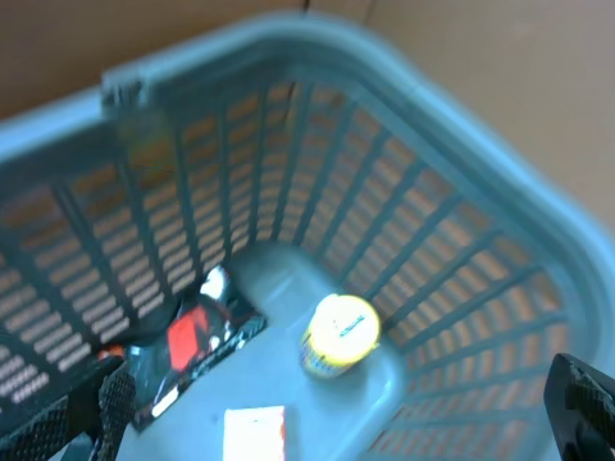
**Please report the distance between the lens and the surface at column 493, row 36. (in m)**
0.459 metres

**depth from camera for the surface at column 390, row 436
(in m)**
0.381 metres

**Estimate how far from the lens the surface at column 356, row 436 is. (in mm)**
398 millimetres

